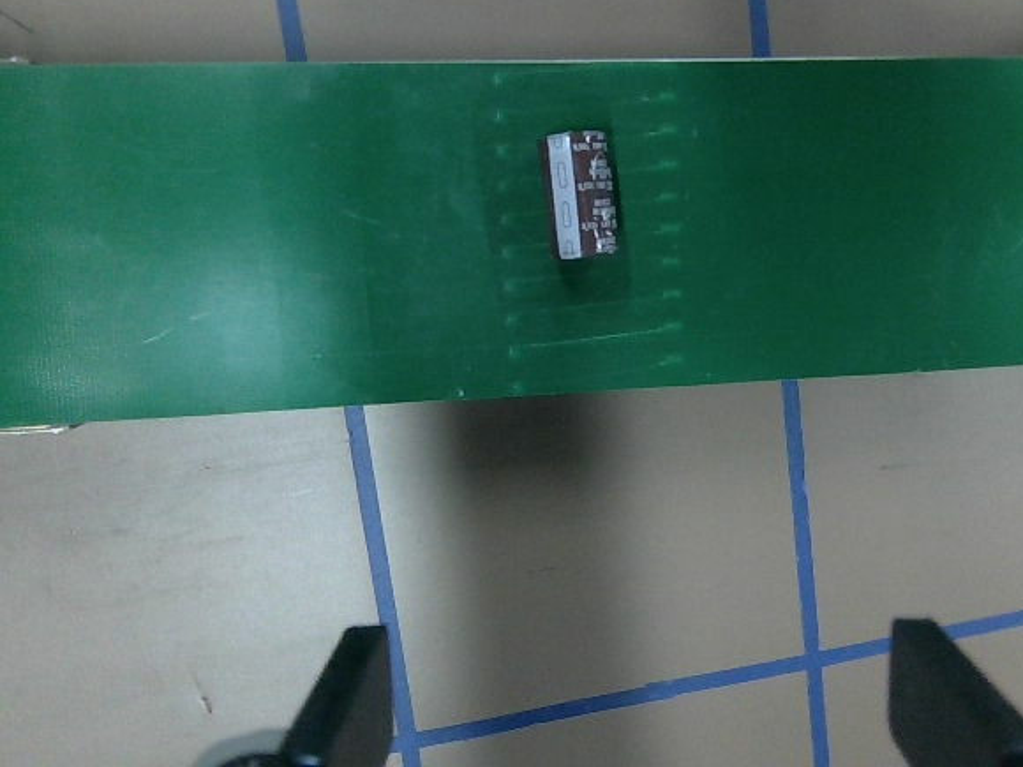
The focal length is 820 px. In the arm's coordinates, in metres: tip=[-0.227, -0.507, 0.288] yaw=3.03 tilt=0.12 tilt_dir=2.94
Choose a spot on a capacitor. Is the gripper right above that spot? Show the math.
Capacitor: at (581, 196)
Going straight down, the gripper lands at: (527, 390)
Offset right in the image ≈ 0.020 m
Offset up in the image ≈ 0.100 m
Image right, in the arm's axes = (cos(yaw), sin(yaw)) = (cos(3.03), sin(3.03)) = (-0.994, 0.111)
Image up, in the arm's axes = (-sin(yaw), cos(yaw)) = (-0.111, -0.994)
Move = offset right × image right + offset up × image up = 0.020 × (-0.994, 0.111) + 0.100 × (-0.111, -0.994) = (-0.031, -0.097) m
Target = tip + move = (-0.227, -0.507) + (-0.031, -0.097) = (-0.258, -0.604) m
Distance to move = √((-0.031)² + (-0.097)²) = 0.102 m
Lined up (within 0.02 m)? 0.102 ≥ 0.02, so no
